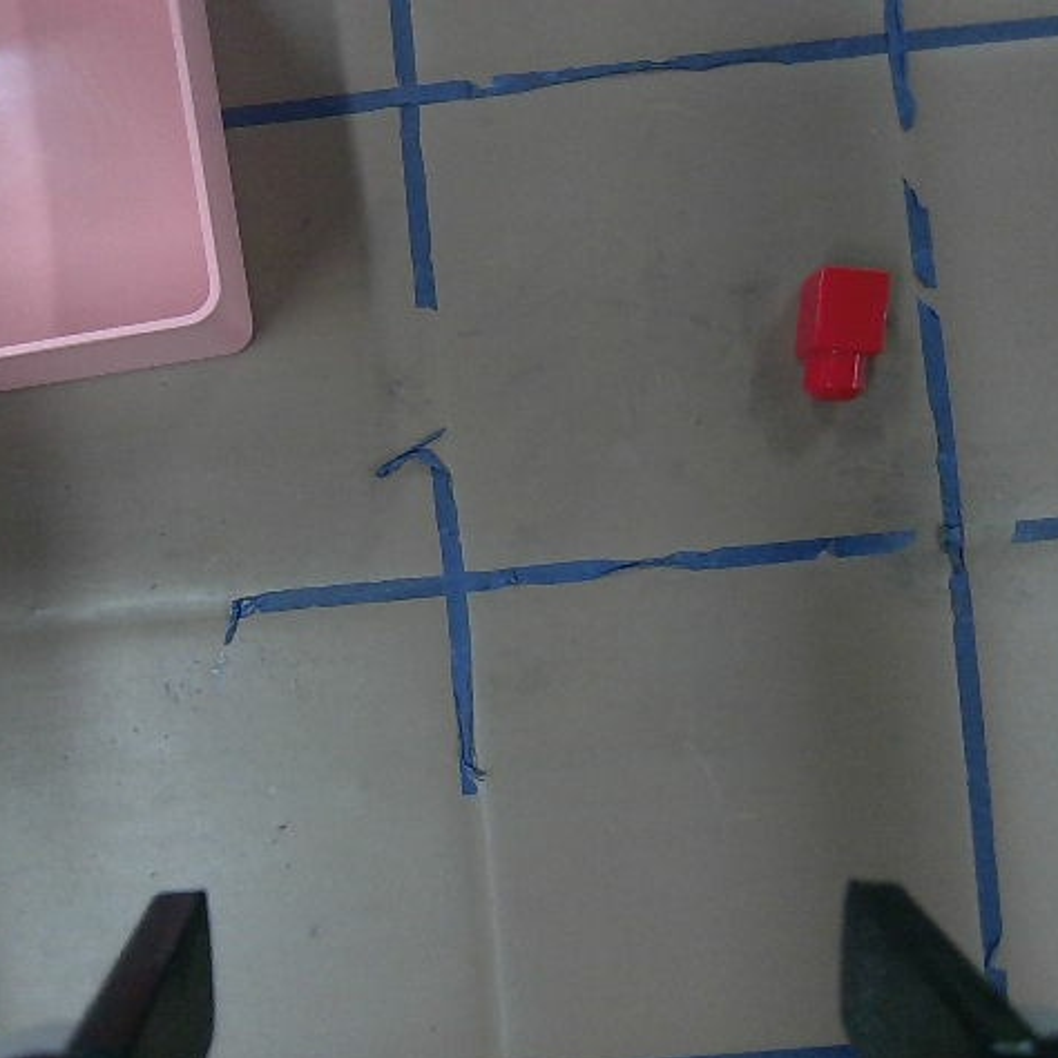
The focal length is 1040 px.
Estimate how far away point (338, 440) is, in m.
0.506
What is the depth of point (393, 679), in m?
0.503
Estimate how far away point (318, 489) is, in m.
0.506
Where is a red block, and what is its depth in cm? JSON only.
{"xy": [840, 331], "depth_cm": 46.4}
